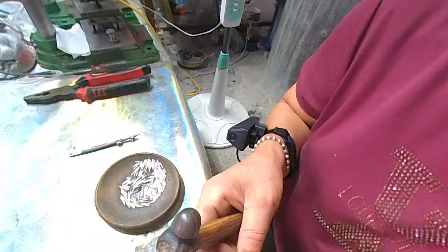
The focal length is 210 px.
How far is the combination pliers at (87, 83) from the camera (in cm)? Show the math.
Edges: (24, 101), (150, 73)
Actual span parallel to the image plane ≈ 25.7 cm
Span in the image = √((150 - 24)² + (101 - 73)²) = 129 px
Distance from the camera = focal length · actual span / span in the image = 210 · 25.7 / 129 = 41.8 cm
